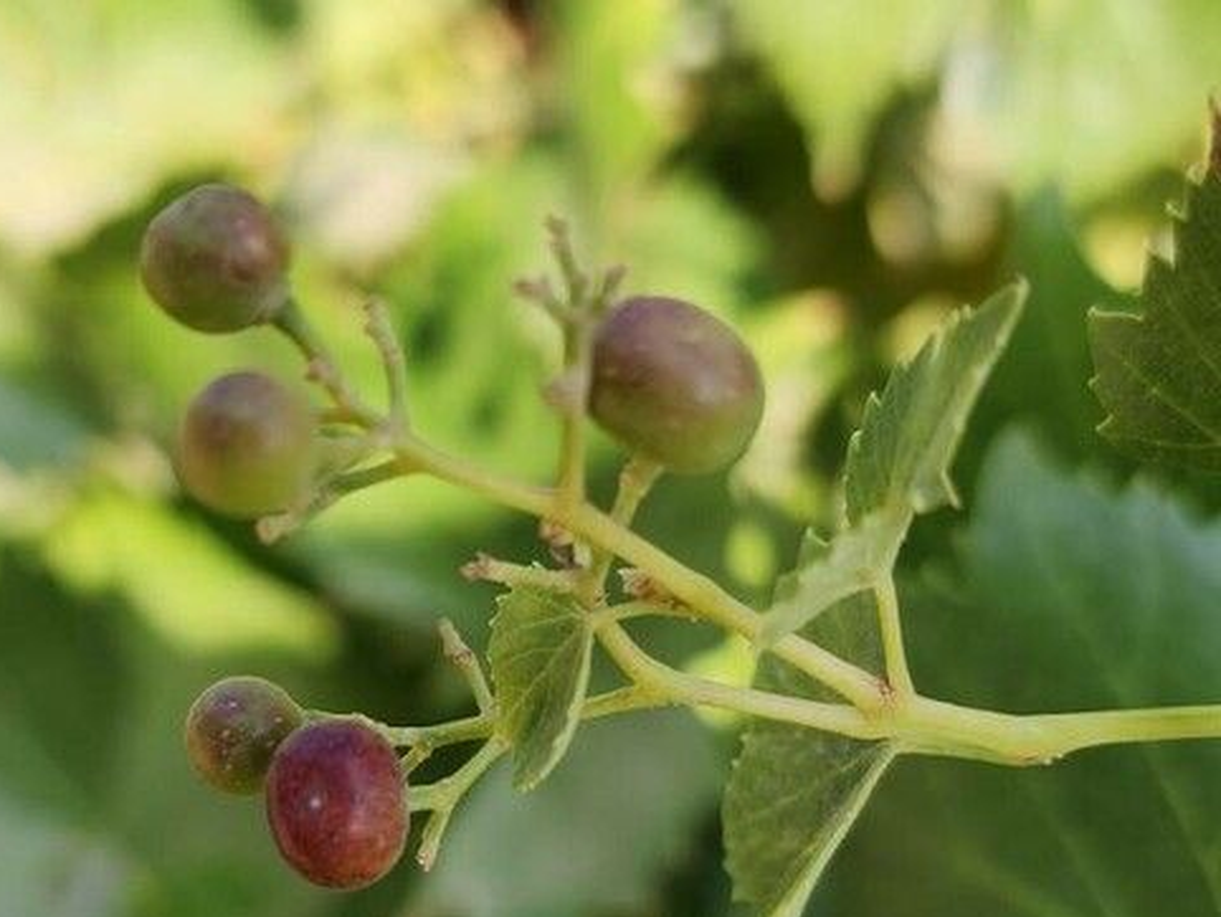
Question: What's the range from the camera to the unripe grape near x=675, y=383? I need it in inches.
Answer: 8.8 in, roughly.

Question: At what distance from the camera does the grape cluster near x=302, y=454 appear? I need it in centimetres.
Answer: Around 22.3 cm.

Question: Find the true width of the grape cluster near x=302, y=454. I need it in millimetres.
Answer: 43 mm

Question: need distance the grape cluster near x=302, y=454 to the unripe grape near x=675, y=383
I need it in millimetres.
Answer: About 25 mm.

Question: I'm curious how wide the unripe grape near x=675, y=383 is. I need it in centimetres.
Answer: I'd put it at 1.3 cm.

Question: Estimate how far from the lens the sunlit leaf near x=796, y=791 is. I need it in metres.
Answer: 0.250 m from the camera.

